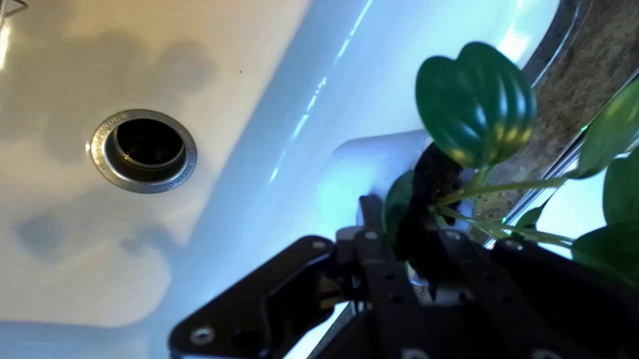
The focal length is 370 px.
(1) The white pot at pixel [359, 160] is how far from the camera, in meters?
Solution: The depth is 0.185 meters.
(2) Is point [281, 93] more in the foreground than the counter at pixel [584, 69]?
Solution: No.
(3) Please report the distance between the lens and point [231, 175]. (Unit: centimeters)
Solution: It's roughly 48.4 centimeters from the lens.
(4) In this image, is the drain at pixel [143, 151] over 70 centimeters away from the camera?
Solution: No.
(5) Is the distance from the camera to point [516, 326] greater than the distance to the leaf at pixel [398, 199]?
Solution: No.
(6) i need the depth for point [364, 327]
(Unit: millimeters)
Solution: Estimated at 87 millimeters.
